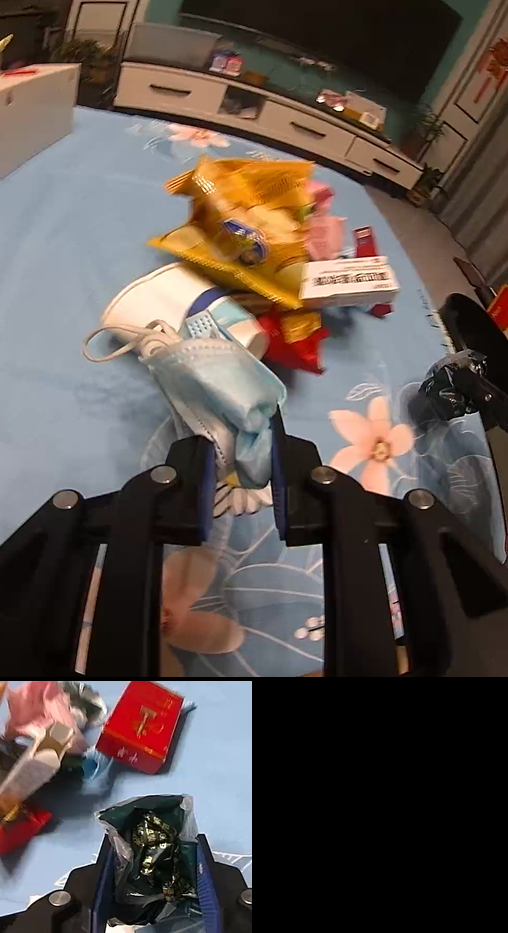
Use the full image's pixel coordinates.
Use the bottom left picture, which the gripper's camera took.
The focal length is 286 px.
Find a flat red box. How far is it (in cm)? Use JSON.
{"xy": [143, 724], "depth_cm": 24.1}
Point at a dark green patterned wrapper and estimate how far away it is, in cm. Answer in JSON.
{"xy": [155, 842], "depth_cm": 11.4}
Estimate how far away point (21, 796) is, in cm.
21.3
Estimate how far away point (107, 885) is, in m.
0.091
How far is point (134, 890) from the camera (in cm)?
10.9
